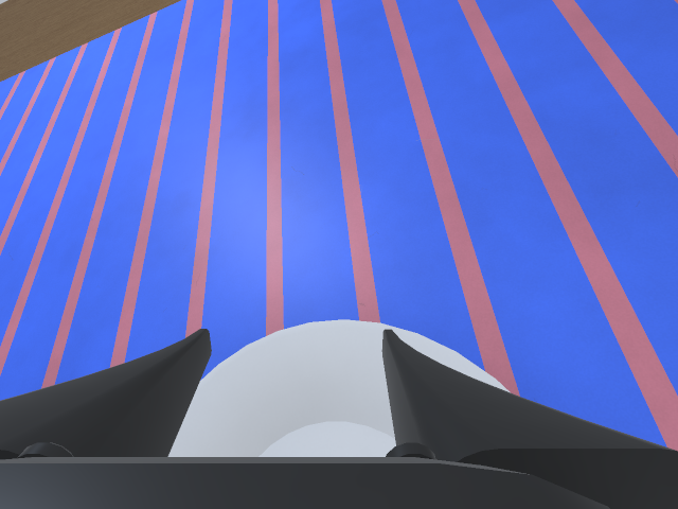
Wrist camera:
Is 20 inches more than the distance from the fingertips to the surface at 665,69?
yes
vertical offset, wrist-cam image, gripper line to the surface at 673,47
3 inches up
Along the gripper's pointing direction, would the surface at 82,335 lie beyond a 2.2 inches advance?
yes
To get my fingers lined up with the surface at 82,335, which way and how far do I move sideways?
5 inches to the left
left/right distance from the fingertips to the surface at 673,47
7 inches to the right
